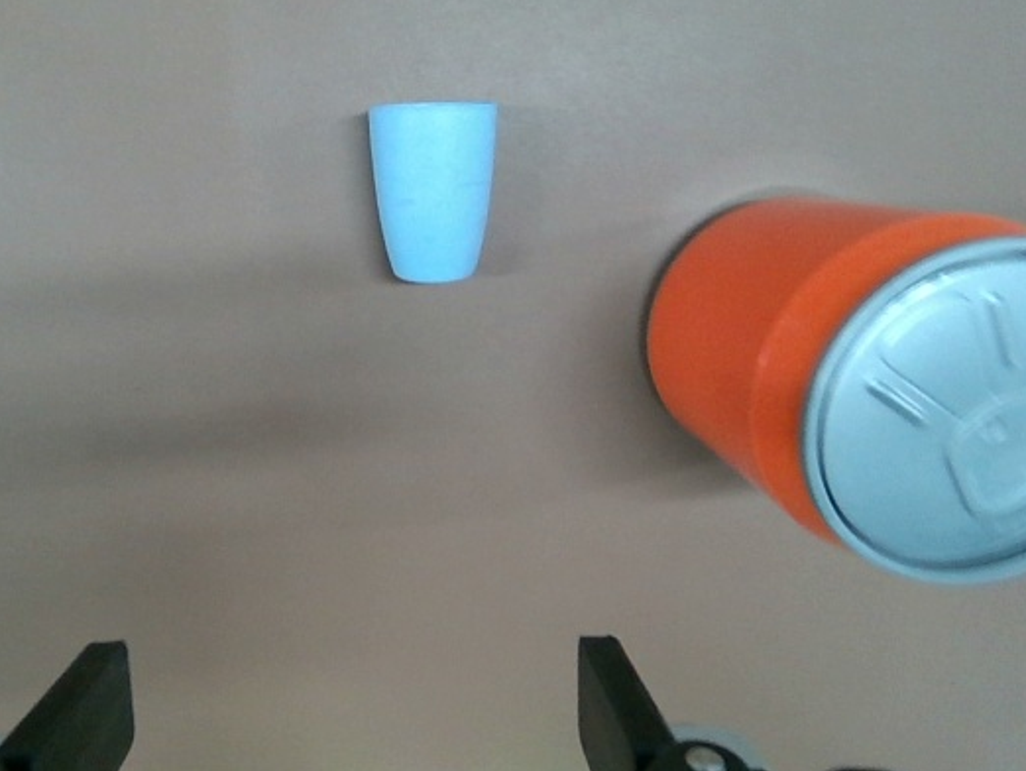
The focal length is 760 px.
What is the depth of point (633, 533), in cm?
57.2
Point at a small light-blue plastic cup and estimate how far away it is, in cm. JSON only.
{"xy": [429, 148], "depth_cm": 42.8}
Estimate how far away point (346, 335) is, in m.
0.529
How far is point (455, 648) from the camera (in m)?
0.596
